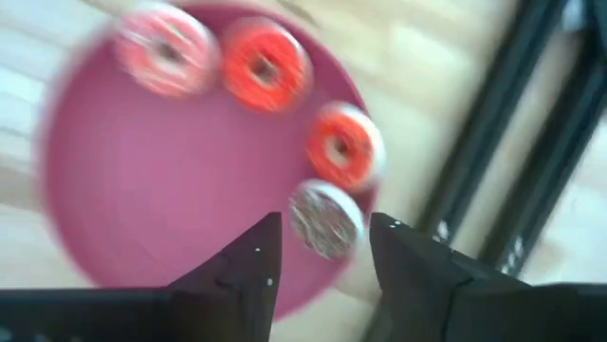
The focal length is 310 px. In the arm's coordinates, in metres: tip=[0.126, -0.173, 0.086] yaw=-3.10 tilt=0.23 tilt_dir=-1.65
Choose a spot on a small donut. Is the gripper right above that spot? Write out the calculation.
Small donut: at (325, 215)
Where the gripper would land: (316, 191)
Error right in the image ≈ 0.005 m
Error up in the image ≈ -0.013 m
Image right, in the arm's axes = (cos(yaw), sin(yaw)) = (cos(-3.10), sin(-3.10)) = (-0.999, -0.042)
Image up, in the arm's axes = (-sin(yaw), cos(yaw)) = (0.042, -0.999)
Move = error right × image right + error up × image up = 0.005 × (-0.999, -0.042) + (-0.013) × (0.042, -0.999) = (-0.006, 0.013) m
Goal = tip + move = (0.126, -0.173) + (-0.006, 0.013) = (0.120, -0.160) m
Length of the move = √((-0.006)² + 0.013²) = 0.014 m
Lined up (within 0.02 m)? 0.014 < 0.02, so yes
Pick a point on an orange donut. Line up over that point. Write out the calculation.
Orange donut: at (266, 62)
Where the gripper would land: (316, 191)
Error right in the image ≈ -0.028 m
Error up in the image ≈ 0.072 m
Image right, in the arm's axes = (cos(yaw), sin(yaw)) = (cos(-3.10), sin(-3.10)) = (-0.999, -0.042)
Image up, in the arm's axes = (-sin(yaw), cos(yaw)) = (0.042, -0.999)
Move = error right × image right + error up × image up = -0.028 × (-0.999, -0.042) + 0.072 × (0.042, -0.999) = (0.031, -0.071) m
Goal = tip + move = (0.126, -0.173) + (0.031, -0.071) = (0.157, -0.244) m
Length of the move = √(0.031² + (-0.071)²) = 0.077 m
Lined up before the move (within 0.02 m)? 0.077 ≥ 0.02, so no
